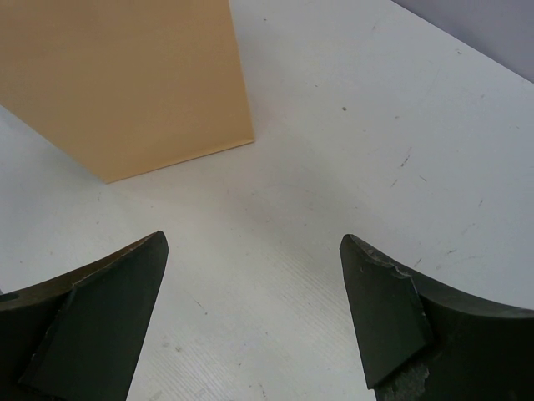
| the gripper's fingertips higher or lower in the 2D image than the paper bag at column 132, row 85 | lower |
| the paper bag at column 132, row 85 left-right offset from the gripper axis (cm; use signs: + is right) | -11.8 |
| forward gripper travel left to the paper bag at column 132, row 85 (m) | 0.188 |
